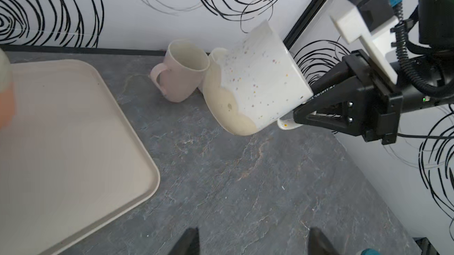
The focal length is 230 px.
Question: To put the beige tray at <28, 188> at the image centre by sliding the object itself, should it move right or left?
Answer: Right

Question: If you cut the photo in half but wanted to keep the part of the beige tray at <28, 188>, which half would you keep, left or right?
Answer: Left

